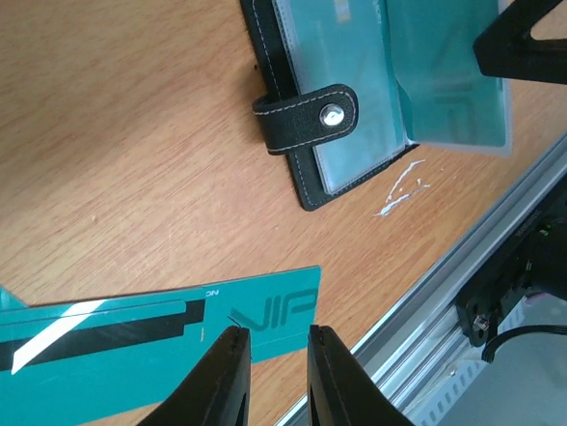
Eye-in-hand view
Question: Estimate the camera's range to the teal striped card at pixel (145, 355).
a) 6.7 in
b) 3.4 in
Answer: a

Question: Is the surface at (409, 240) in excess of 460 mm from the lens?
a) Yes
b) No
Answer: b

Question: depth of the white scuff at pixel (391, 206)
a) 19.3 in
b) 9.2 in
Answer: b

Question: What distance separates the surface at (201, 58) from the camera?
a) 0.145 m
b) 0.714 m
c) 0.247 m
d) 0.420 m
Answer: a

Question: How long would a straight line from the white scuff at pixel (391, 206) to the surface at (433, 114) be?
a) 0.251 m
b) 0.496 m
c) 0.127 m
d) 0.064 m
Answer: d

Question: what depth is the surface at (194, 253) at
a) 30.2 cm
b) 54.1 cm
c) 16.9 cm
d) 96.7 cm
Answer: c

